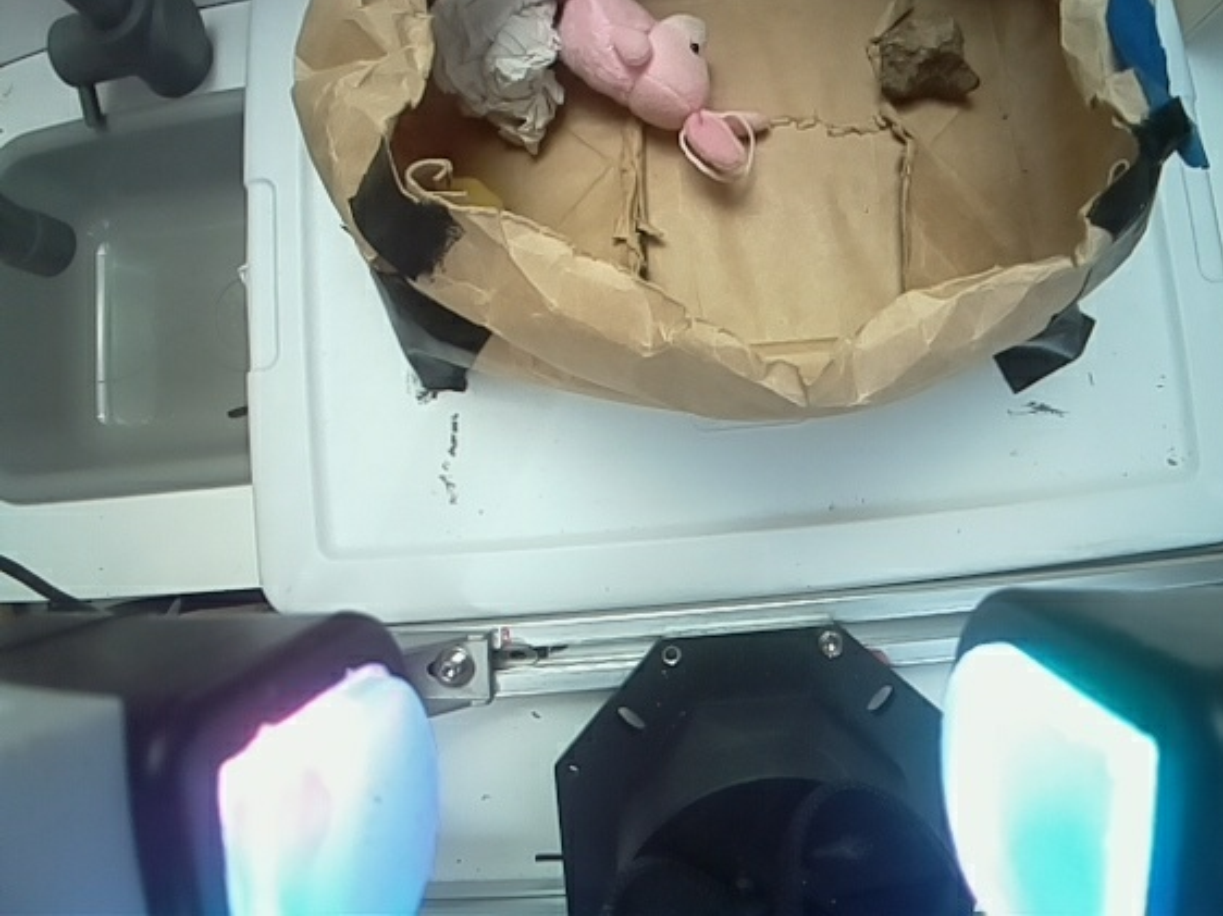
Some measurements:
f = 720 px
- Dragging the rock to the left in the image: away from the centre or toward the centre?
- toward the centre
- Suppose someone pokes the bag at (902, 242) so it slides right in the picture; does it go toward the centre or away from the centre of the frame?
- away from the centre
